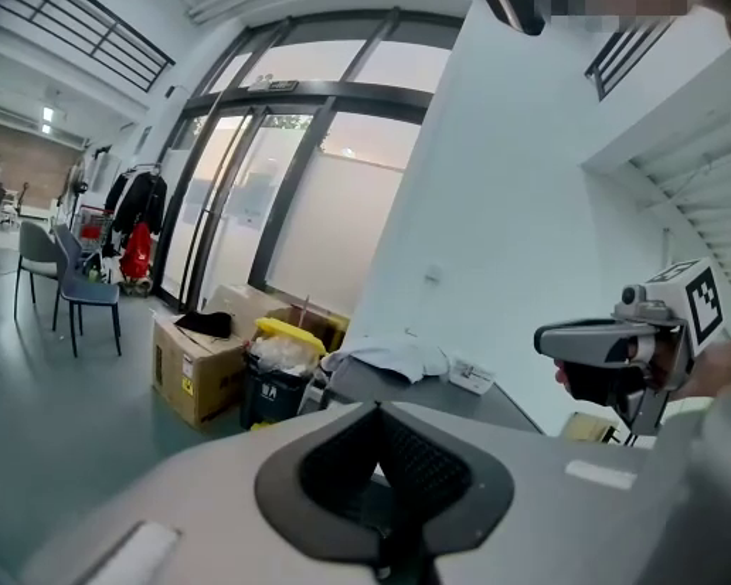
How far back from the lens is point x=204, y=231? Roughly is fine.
184 cm.
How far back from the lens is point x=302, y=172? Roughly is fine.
167 cm.
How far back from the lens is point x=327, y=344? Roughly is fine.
172 cm.
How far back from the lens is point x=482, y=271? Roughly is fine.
114 cm.
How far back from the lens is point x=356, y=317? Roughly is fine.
123 cm.
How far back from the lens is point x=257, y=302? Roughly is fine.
130 cm.
